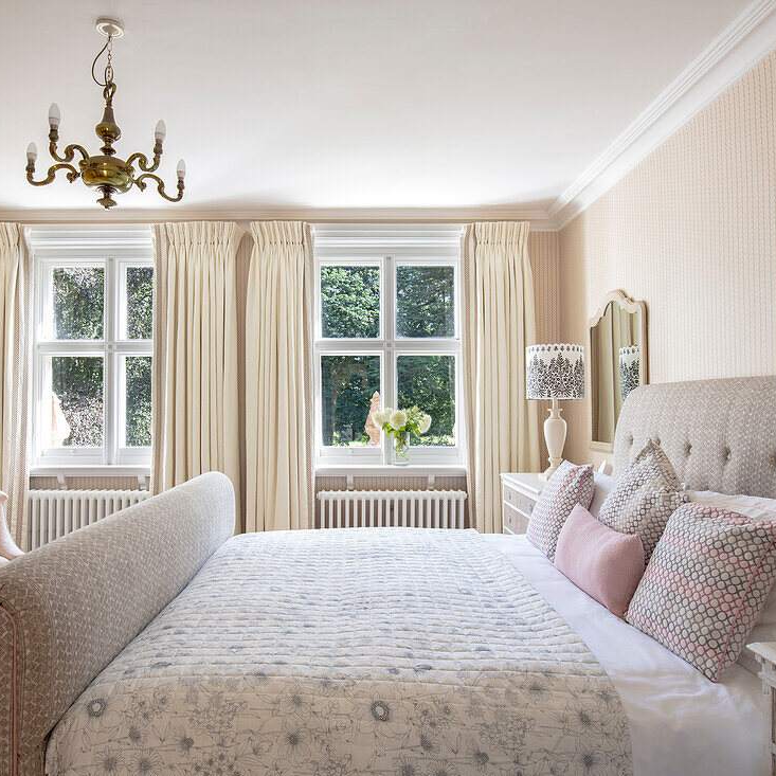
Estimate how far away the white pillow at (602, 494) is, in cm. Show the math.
Edge pixels: (601, 473), (594, 517)
True size ≈ 16.5 cm
Size in the image = √((601 - 594)² + (517 - 473)²) = 45 px
Focal length ≈ 610 px
Distance from the camera = focal length × true size / size in the image = 610 × 16.5 / 45 = 223.7 cm
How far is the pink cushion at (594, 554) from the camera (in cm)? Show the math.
Edge pixels: (558, 536), (640, 580)
True size ≈ 26.1 cm
Size in the image = √((640 - 558)² + (580 - 536)²) = 93 px
Distance from the camera = focal length × true size / size in the image = 610 × 26.1 / 93 = 171.2 cm
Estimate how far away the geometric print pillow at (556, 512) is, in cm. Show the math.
Edge pixels: (590, 464), (535, 547)
True size ≈ 37.4 cm
Size in the image = √((590 - 535)² + (547 - 464)²) = 100 px
Distance from the camera = focal length × true size / size in the image = 610 × 37.4 / 100 = 228.1 cm
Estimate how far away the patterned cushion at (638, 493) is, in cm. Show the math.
Edge pixels: (662, 449), (601, 522)
True size ≈ 28.4 cm
Size in the image = √((662 - 601)² + (522 - 449)²) = 95 px
Distance from the camera = focal length × true size / size in the image = 610 × 28.4 / 95 = 182.4 cm
